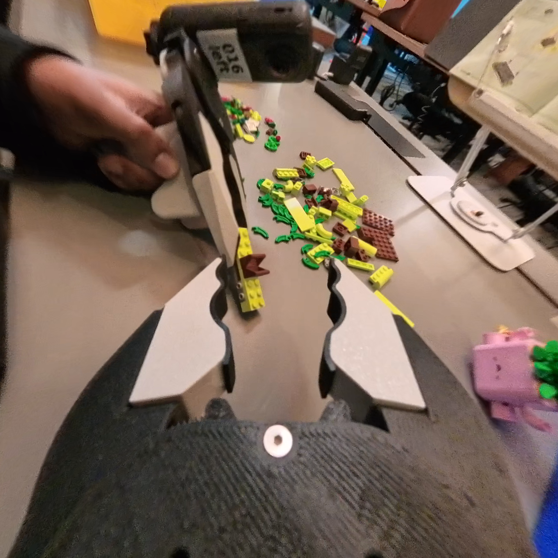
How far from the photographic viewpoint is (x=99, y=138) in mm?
174

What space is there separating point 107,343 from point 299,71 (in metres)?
0.24

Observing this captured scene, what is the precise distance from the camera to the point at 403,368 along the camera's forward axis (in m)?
0.07

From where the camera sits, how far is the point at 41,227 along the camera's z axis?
172mm

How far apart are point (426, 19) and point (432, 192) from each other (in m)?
2.22

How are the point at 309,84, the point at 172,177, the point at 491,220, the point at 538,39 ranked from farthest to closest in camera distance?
the point at 309,84
the point at 491,220
the point at 538,39
the point at 172,177

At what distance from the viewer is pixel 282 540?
3.8 centimetres

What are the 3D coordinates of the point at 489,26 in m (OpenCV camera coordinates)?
(0.291, -0.350, 0.324)

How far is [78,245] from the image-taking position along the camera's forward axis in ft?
0.57

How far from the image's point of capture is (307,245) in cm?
24.8

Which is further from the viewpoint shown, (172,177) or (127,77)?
(127,77)

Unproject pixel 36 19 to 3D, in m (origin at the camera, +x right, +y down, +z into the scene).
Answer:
(-0.340, -0.364, 0.328)

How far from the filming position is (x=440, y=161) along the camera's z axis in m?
0.57

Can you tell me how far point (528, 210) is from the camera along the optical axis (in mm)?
1575

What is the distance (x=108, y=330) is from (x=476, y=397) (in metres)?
0.30

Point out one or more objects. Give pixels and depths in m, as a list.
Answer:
- assembly (252, 280): 0.179 m
- grey table (302, 326): 0.195 m

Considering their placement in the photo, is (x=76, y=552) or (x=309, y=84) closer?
(x=76, y=552)

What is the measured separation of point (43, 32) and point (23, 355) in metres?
0.45
